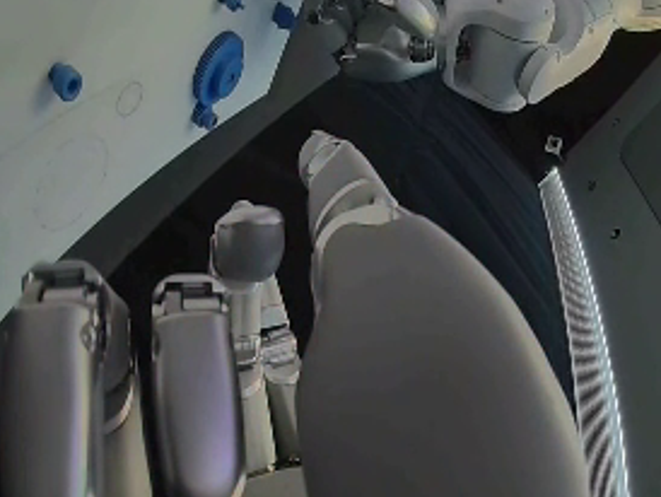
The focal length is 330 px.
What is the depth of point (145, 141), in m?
0.243
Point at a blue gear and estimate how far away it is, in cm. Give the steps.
Pixel: (218, 71)
Edge pixels: (193, 122), (237, 34)
Apparent size = √((237 − 193)² + (122 − 34)²) = 98 px
Actual size ≈ 8.0 cm
Distance from the camera = focal length × actual size ÷ apparent size = 330 × 8.0 ÷ 98 = 26.9 cm
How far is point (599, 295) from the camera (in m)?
1.822
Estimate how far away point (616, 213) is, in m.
1.918
